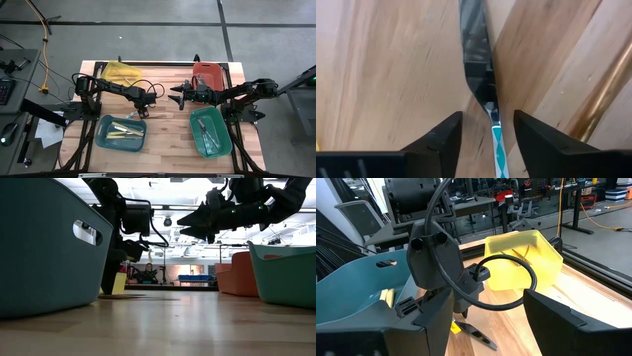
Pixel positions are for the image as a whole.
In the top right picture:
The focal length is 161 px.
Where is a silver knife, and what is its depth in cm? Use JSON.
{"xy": [476, 54], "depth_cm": 8.1}
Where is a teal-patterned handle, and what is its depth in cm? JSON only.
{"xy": [497, 148], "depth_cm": 10.1}
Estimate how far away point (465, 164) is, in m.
0.11
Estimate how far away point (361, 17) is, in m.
0.08
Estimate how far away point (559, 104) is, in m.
0.09
